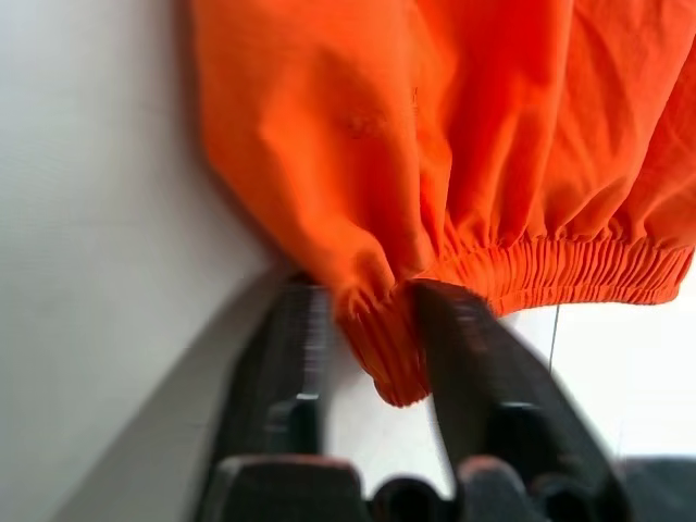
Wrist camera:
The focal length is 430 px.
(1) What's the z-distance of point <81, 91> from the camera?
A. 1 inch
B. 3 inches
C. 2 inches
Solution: B
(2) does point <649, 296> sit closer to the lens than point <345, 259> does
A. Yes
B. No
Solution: B
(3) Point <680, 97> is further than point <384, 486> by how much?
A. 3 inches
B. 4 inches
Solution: A
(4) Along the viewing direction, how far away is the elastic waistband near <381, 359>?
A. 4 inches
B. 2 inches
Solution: A
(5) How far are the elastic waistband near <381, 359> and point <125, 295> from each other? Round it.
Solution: 2 inches.
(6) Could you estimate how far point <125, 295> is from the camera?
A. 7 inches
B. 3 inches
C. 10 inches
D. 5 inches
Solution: B
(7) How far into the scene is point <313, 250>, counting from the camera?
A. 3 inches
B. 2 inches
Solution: A
